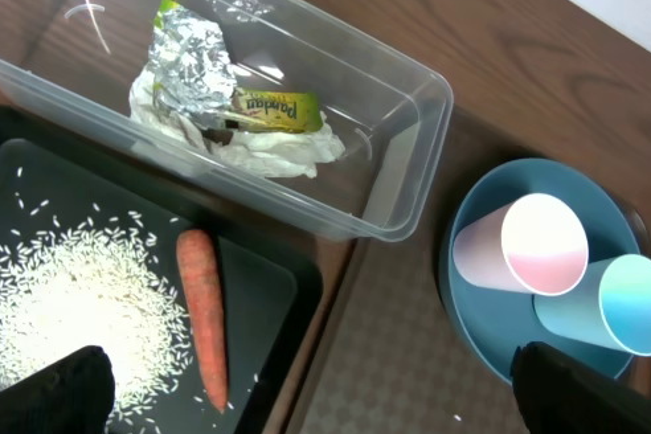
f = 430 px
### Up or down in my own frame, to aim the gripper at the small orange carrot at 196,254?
It's down.

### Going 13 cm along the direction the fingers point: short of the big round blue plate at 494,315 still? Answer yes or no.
Yes

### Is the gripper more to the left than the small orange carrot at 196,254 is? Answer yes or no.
No

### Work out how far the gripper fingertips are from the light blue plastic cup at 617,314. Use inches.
It's 14.7 in.

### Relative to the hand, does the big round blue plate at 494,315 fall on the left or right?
Right, no doubt.

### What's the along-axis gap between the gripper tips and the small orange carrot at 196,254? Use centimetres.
19.4 cm or so.

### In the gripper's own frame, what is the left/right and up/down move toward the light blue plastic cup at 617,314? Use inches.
You'd move 10.2 in right and 6.3 in down.

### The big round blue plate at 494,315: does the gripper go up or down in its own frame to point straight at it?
The gripper should go down.

